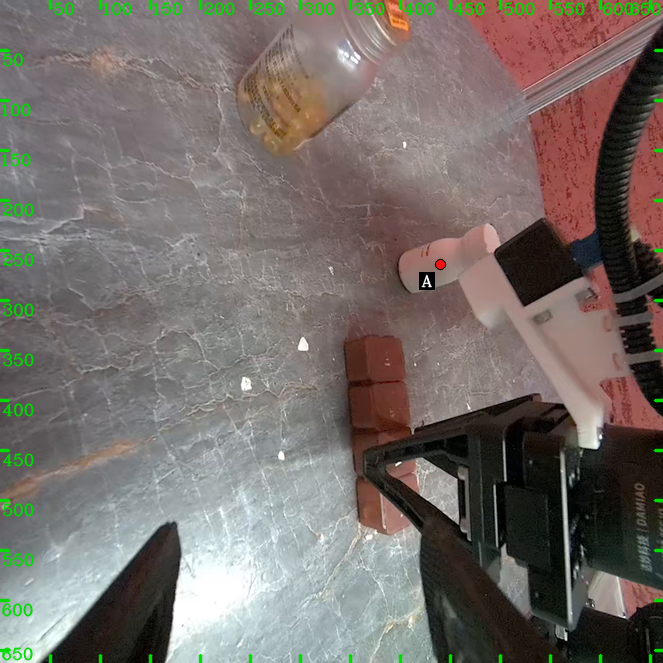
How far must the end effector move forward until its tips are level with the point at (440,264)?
221 millimeters.
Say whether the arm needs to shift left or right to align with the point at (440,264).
Right.
